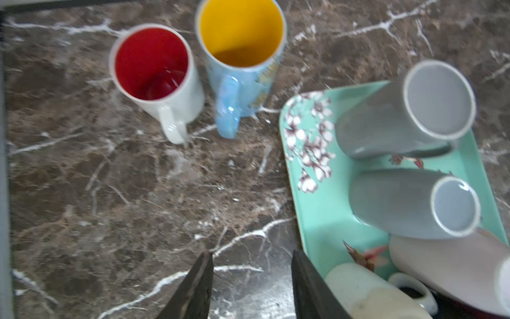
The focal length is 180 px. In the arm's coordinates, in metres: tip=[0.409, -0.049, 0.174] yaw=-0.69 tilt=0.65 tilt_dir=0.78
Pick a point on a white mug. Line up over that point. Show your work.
White mug: at (151, 61)
Spot straight below the gripper: (244, 218)
Gap right in the image ≈ -0.120 m
Gap up in the image ≈ 0.188 m
Image right, in the arm's axes = (cos(yaw), sin(yaw)) = (cos(-0.69), sin(-0.69)) = (0.771, -0.637)
Image up, in the arm's axes = (-sin(yaw), cos(yaw)) = (0.637, 0.771)
Move = gap right · image right + gap up · image up = -0.120 · (0.771, -0.637) + 0.188 · (0.637, 0.771) = (0.027, 0.221) m
Goal = tip + move = (0.409, -0.049) + (0.027, 0.221) = (0.436, 0.172) m
Length of the move = √(0.027² + 0.221²) = 0.223 m
Already lined up (within 0.02 m)? 0.223 ≥ 0.02, so no
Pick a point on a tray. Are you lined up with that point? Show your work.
Tray: at (321, 168)
Spot straight below the gripper: (244, 218)
Gap right in the image ≈ 0.115 m
Gap up in the image ≈ 0.066 m
Image right, in the arm's axes = (cos(yaw), sin(yaw)) = (cos(-0.69), sin(-0.69)) = (0.771, -0.637)
Image up, in the arm's axes = (-sin(yaw), cos(yaw)) = (0.637, 0.771)
Move = gap right · image right + gap up · image up = 0.115 · (0.771, -0.637) + 0.066 · (0.637, 0.771) = (0.131, -0.022) m
Goal = tip + move = (0.409, -0.049) + (0.131, -0.022) = (0.540, -0.071) m
Length of the move = √(0.131² + (-0.022)²) = 0.133 m
Lined up (within 0.02 m)? 0.133 ≥ 0.02, so no
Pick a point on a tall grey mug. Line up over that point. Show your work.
Tall grey mug: at (420, 204)
Spot straight below the gripper: (244, 218)
Gap right in the image ≈ 0.166 m
Gap up in the image ≈ 0.023 m
Image right, in the arm's axes = (cos(yaw), sin(yaw)) = (cos(-0.69), sin(-0.69)) = (0.771, -0.637)
Image up, in the arm's axes = (-sin(yaw), cos(yaw)) = (0.637, 0.771)
Move = gap right · image right + gap up · image up = 0.166 · (0.771, -0.637) + 0.023 · (0.637, 0.771) = (0.143, -0.088) m
Goal = tip + move = (0.409, -0.049) + (0.143, -0.088) = (0.552, -0.137) m
Length of the move = √(0.143² + (-0.088)²) = 0.168 m
Already lined up (within 0.02 m)? 0.168 ≥ 0.02, so no
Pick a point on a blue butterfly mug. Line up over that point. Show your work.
Blue butterfly mug: at (241, 28)
Spot straight below the gripper: (244, 218)
Gap right in the image ≈ -0.007 m
Gap up in the image ≈ 0.206 m
Image right, in the arm's axes = (cos(yaw), sin(yaw)) = (cos(-0.69), sin(-0.69)) = (0.771, -0.637)
Image up, in the arm's axes = (-sin(yaw), cos(yaw)) = (0.637, 0.771)
Move = gap right · image right + gap up · image up = -0.007 · (0.771, -0.637) + 0.206 · (0.637, 0.771) = (0.126, 0.163) m
Goal = tip + move = (0.409, -0.049) + (0.126, 0.163) = (0.535, 0.114) m
Length of the move = √(0.126² + 0.163²) = 0.206 m
Already lined up (within 0.02 m)? 0.206 ≥ 0.02, so no
